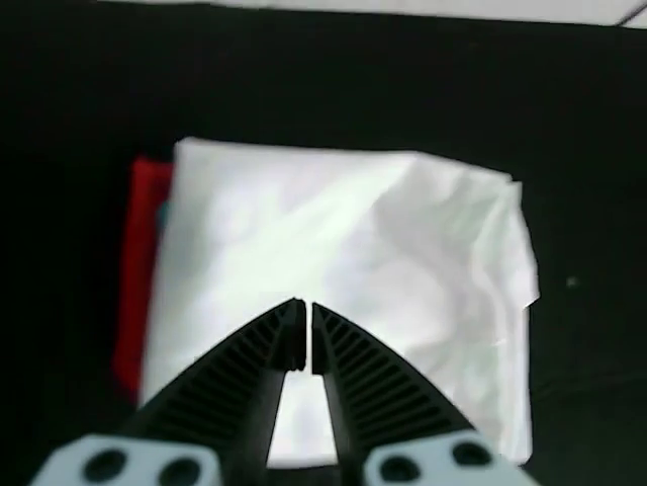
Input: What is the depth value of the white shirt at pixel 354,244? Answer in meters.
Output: Around 0.273 m.
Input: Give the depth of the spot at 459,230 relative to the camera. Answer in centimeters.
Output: Depth: 30.2 cm.
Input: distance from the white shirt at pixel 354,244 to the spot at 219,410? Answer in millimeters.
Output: Approximately 190 mm.
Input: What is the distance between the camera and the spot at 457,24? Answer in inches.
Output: Its depth is about 14.3 in.
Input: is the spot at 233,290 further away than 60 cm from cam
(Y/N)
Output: N
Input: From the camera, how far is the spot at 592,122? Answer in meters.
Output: Close to 0.361 m.
